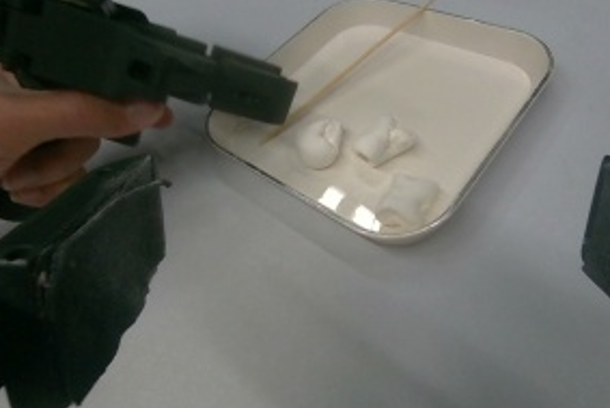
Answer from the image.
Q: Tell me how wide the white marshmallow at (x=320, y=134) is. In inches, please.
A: 0.9 inches
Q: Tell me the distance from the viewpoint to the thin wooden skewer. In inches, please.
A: 11.4 inches
